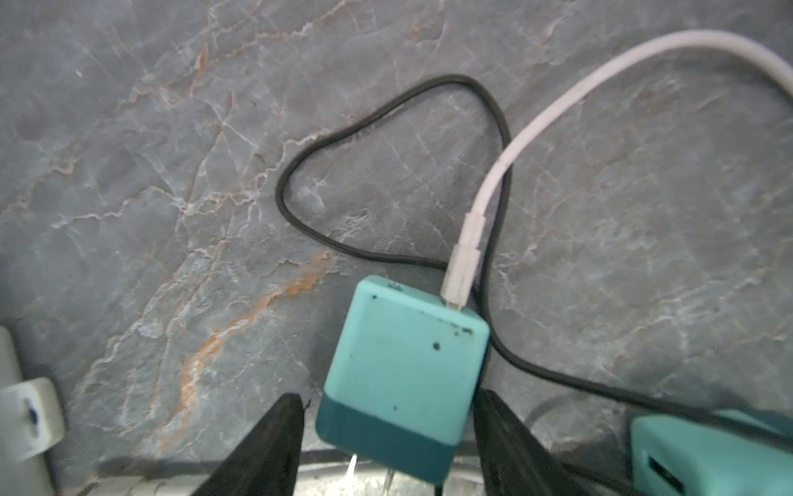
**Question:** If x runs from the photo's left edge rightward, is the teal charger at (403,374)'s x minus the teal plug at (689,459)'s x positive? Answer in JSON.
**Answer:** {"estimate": "no"}

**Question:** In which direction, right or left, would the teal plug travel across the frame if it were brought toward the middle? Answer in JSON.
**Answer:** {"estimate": "left"}

